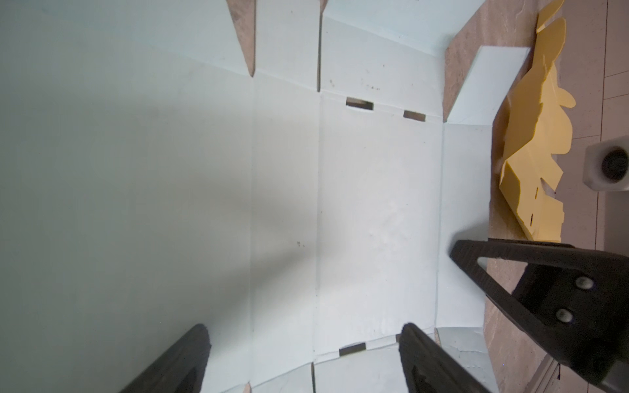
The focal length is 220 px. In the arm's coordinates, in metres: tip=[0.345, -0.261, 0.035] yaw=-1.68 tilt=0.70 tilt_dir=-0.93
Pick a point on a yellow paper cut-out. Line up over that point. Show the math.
Yellow paper cut-out: pixel (527, 157)
Going straight down, the gripper lands at: (273, 310)
Error right in the picture ≈ 0.403 m
Error up in the picture ≈ 0.120 m
Picture right, in the arm's axes = (cos(yaw), sin(yaw)) = (cos(-1.68), sin(-1.68)) = (-0.109, -0.994)
Picture up, in the arm's axes = (-sin(yaw), cos(yaw)) = (0.994, -0.109)
Move = error right * picture right + error up * picture up = 0.403 * (-0.109, -0.994) + 0.120 * (0.994, -0.109) = (0.075, -0.414) m
Goal = tip + move = (0.345, -0.261) + (0.075, -0.414) = (0.420, -0.675) m
Length of the move = sqrt(0.075^2 + (-0.414)^2) = 0.421 m
Lined up already (within 0.02 m)? 0.421 >= 0.02, so no
